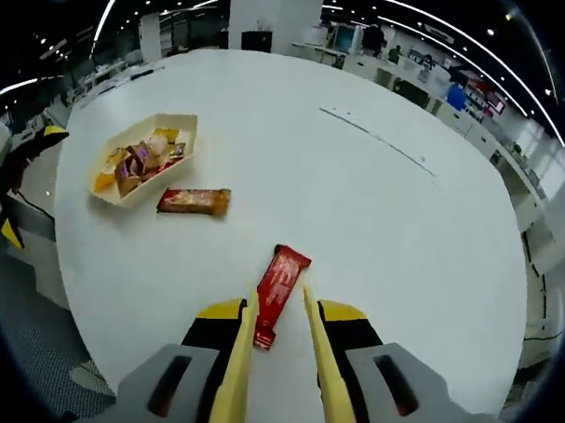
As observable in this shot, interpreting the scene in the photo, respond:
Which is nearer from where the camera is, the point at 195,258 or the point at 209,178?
the point at 195,258

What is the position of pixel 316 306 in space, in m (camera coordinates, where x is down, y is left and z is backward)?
(0.051, -0.018, -0.096)

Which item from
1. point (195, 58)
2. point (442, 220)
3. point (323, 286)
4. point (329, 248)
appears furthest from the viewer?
point (195, 58)

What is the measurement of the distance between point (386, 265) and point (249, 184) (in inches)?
7.37

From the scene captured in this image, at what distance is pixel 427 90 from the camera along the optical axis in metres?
1.386

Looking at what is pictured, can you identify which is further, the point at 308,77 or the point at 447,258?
the point at 308,77

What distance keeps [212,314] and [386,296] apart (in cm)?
17.0

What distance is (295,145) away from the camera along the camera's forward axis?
0.299 m

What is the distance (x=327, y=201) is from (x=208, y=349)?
207mm

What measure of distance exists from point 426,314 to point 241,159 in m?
0.311

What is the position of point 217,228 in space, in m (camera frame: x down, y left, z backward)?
(0.018, 0.069, -0.199)

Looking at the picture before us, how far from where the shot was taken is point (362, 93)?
1.815 ft

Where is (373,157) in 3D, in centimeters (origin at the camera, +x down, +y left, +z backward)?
(-9.4, -15.8, -30.7)

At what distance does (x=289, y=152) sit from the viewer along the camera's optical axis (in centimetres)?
28.5

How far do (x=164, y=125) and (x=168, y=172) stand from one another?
0.163 m

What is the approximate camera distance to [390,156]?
31.9cm

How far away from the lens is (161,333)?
127 millimetres

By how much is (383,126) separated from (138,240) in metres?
0.521

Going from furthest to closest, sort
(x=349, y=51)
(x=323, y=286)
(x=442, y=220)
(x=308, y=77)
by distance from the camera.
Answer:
(x=349, y=51) → (x=308, y=77) → (x=442, y=220) → (x=323, y=286)

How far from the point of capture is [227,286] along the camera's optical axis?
16.4 centimetres

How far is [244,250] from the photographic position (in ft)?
0.615

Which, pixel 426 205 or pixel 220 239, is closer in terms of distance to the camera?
pixel 220 239

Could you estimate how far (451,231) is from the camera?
227mm
